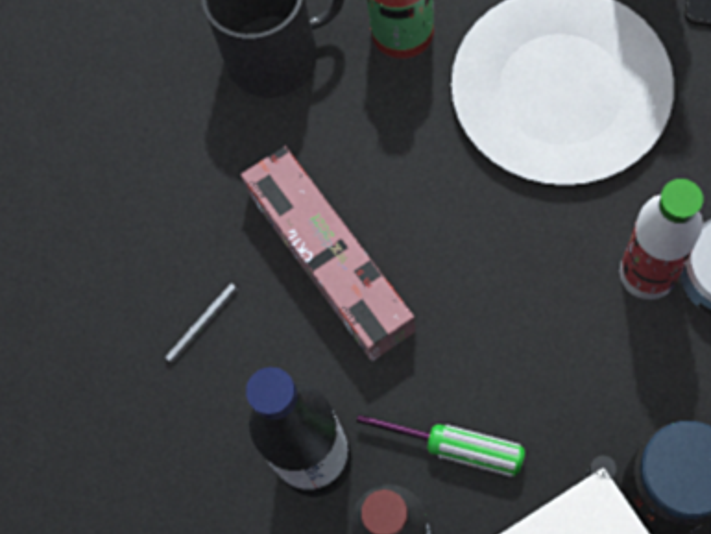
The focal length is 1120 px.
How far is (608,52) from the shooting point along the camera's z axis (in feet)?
3.370

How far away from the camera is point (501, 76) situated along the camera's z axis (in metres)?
1.028

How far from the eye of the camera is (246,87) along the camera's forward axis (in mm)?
1040

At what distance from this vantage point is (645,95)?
100.2 cm

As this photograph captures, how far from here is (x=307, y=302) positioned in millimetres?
972

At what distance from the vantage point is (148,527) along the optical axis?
3.003ft

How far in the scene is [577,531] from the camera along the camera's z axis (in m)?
0.577

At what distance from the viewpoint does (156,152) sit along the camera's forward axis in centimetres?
103.6

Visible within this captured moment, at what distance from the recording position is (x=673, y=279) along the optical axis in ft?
2.984
